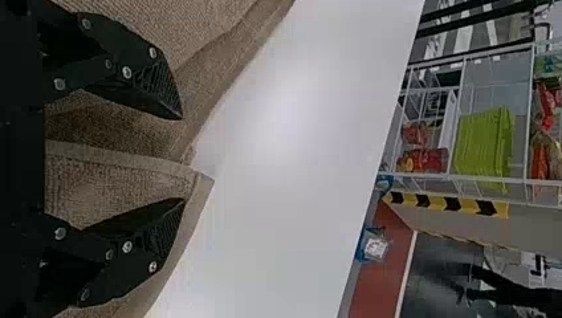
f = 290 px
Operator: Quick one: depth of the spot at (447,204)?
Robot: The depth is 75.7 inches.
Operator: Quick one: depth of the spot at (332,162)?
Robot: The depth is 15.0 inches.
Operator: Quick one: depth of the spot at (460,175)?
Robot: The depth is 49.7 inches.
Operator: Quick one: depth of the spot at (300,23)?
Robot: The depth is 13.0 inches.
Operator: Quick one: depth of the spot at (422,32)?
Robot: The depth is 84.1 inches.
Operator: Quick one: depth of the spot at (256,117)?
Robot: The depth is 11.3 inches.
